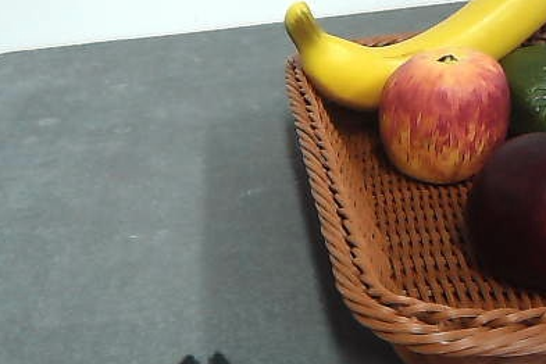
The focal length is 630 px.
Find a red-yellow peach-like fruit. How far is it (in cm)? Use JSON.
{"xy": [443, 114], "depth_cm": 33.0}
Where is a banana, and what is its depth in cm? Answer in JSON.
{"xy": [448, 25], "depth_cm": 39.6}
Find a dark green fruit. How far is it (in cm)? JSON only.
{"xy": [545, 89], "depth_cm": 35.3}
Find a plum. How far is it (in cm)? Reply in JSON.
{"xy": [545, 207], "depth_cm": 25.6}
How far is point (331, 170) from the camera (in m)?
0.29
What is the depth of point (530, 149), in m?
0.27
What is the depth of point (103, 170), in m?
0.45
